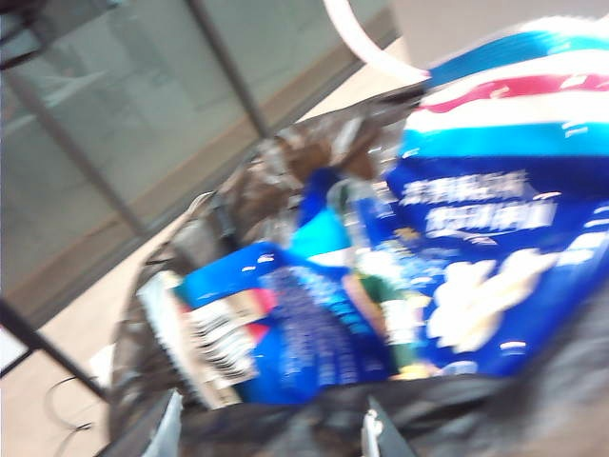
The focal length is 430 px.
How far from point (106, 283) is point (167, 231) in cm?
43.0

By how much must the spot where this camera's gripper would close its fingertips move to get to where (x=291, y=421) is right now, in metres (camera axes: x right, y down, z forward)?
(0.004, 0.014, 0.018)

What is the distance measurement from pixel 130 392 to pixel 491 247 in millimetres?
142

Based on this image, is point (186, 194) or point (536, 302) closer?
point (536, 302)

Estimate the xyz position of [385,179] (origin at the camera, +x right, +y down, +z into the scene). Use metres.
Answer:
(0.032, -0.020, 0.180)

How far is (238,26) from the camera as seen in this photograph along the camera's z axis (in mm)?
2746

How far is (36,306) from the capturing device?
239.0cm

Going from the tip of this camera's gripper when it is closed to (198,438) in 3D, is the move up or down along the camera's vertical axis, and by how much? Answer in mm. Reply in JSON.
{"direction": "down", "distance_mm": 24}

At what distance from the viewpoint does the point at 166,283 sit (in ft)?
0.618

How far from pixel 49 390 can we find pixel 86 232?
3.170 feet

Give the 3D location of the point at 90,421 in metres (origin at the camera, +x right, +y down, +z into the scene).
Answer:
(-0.769, 0.681, 1.524)

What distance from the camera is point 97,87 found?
7.760 ft

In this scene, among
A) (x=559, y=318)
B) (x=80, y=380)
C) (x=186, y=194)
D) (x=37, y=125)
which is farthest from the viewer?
(x=186, y=194)

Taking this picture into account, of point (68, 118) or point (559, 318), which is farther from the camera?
point (68, 118)

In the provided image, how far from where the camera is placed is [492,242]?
15.8 centimetres

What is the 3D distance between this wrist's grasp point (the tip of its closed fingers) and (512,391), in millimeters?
55

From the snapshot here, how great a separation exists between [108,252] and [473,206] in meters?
2.703

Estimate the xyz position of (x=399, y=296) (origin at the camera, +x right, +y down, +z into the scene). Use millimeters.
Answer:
(28, 22, 135)

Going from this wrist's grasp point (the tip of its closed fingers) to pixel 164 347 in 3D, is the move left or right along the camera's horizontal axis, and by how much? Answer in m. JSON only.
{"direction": "left", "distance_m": 0.056}

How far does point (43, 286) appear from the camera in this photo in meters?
2.395

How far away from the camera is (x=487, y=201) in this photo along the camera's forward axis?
161mm

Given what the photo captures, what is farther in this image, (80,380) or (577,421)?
(80,380)

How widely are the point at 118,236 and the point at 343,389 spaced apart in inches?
107.00

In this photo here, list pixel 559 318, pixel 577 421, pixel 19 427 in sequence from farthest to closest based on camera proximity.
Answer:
pixel 19 427, pixel 559 318, pixel 577 421

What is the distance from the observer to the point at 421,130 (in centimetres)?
17.0

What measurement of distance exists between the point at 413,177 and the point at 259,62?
2936 millimetres

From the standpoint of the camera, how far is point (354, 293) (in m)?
0.141
